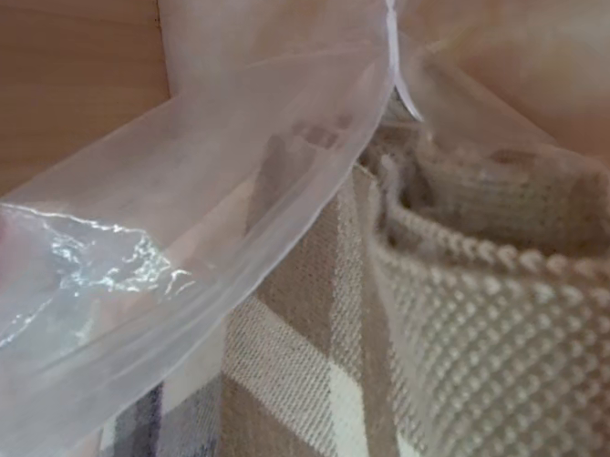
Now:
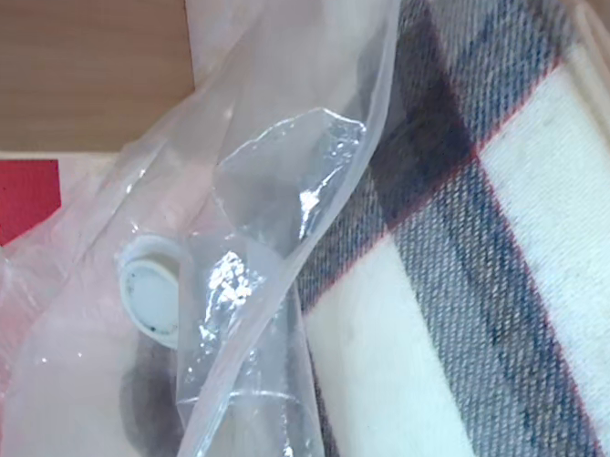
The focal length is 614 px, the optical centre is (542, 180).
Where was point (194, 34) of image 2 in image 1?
[171, 59]
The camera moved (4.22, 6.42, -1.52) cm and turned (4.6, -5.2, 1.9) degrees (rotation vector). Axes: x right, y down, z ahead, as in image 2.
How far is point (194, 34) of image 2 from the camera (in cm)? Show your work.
Same point in image 1: (171, 59)
Lens distortion: small, but non-square pixels can throw off triangulation
Estimated depth ≈ 43.4 cm
